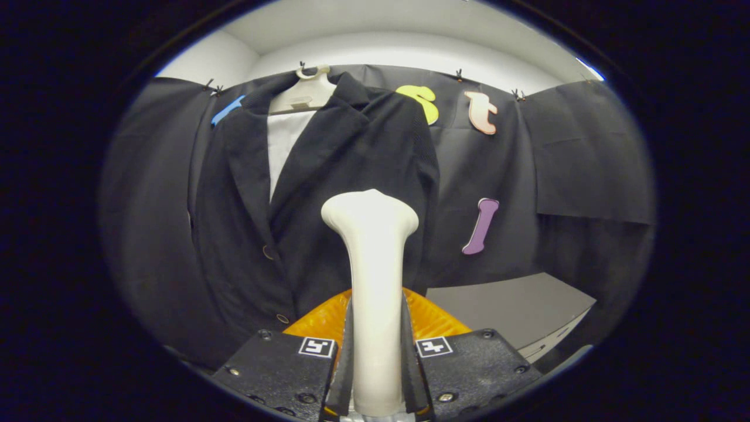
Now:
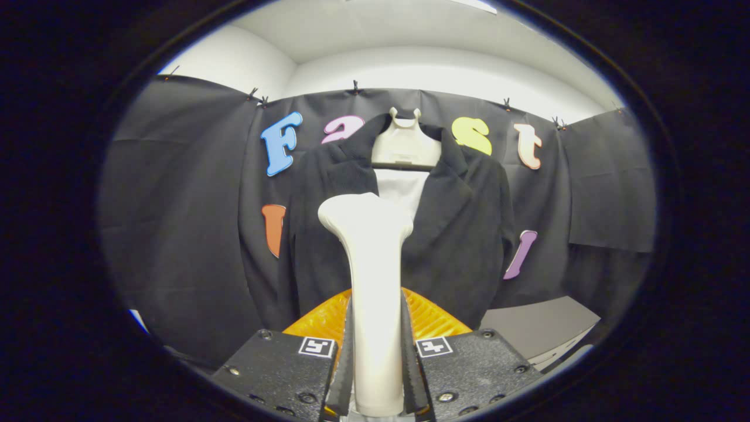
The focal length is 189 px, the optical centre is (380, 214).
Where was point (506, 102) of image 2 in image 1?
[458, 73]
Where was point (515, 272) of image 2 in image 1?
[479, 246]
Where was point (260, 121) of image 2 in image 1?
[212, 108]
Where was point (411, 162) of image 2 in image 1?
[307, 104]
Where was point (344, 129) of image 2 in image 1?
hidden
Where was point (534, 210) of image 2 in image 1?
[492, 177]
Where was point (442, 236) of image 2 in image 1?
[327, 168]
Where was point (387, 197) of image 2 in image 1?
[277, 140]
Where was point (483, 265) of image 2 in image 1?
hidden
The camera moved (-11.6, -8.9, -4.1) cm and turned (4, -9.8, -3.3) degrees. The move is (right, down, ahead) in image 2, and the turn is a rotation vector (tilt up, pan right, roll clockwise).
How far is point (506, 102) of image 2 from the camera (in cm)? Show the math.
In image 1: (458, 73)
Lens distortion: too large to triangulate
Depth ≈ 68.7 cm
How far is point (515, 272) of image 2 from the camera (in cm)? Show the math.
In image 1: (479, 246)
Lens distortion: too large to triangulate
Depth ≈ 72.5 cm
